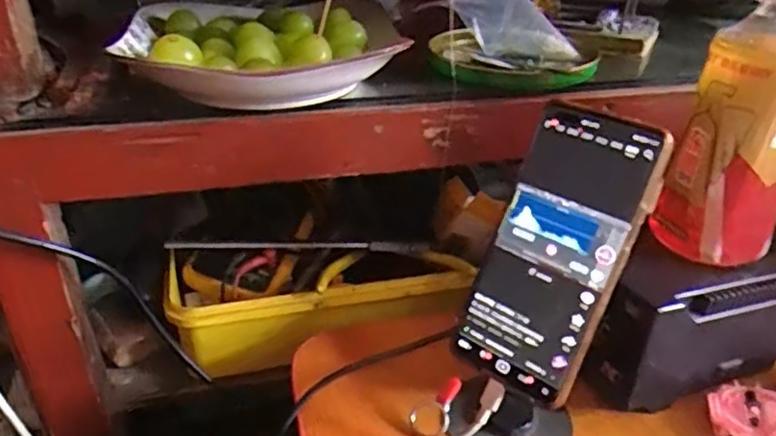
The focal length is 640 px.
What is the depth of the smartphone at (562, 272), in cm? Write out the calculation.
Edge pixels: (617, 116), (506, 385)
Real size across the view: about 16.7 cm
Size in the image = sqrt((617 - 506)^2 + (385 - 116)^2) = 291 px
Distance = focal length * real size / size in the image = 640 * 16.7 / 291 = 36.7 cm
